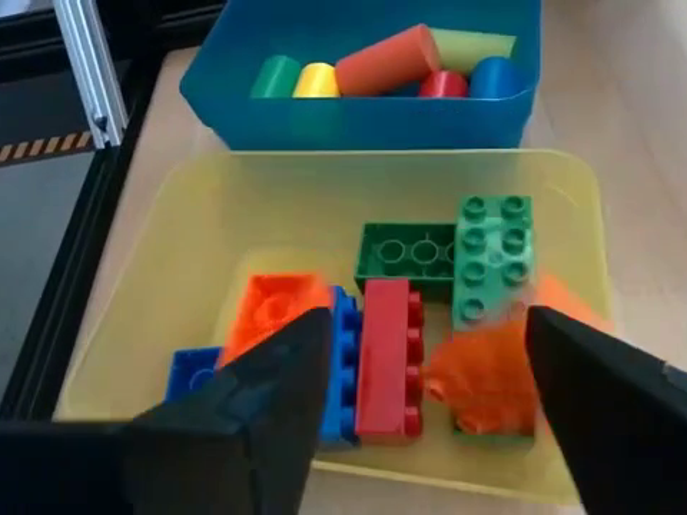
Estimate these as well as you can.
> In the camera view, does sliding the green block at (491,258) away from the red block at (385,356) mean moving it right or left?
Right.
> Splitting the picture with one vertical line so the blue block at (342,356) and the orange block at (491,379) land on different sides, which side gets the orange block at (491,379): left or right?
Right.
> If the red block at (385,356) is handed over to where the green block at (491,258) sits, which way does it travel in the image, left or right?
Right.
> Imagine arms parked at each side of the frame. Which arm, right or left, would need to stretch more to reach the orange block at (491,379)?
Left.
